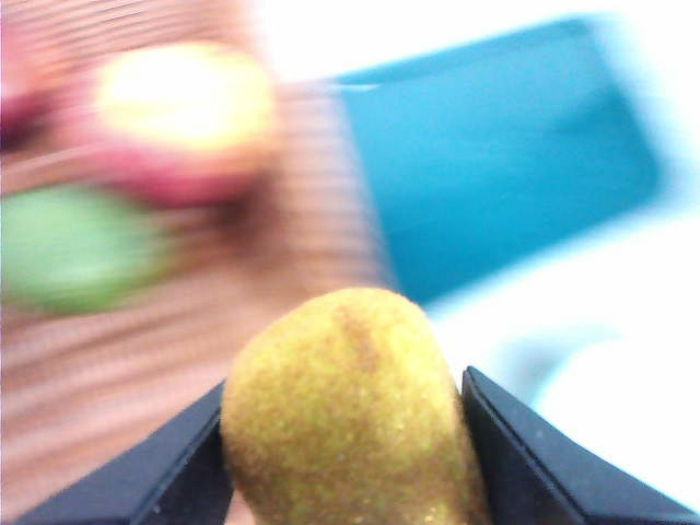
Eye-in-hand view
Give me the direct distance from the point at x=130, y=477 to the golden fruit near x=348, y=410. 0.036 m
So which is further, the point at x=366, y=72 or the point at x=238, y=360? the point at x=366, y=72
What depth would a depth sensor at the camera report for the point at x=130, y=477? 0.077 m
how far between the point at x=267, y=419 and the point at x=130, y=403 0.181 m
Which sits further from the lens, the golden fruit near x=348, y=410 or the point at x=174, y=314? the point at x=174, y=314
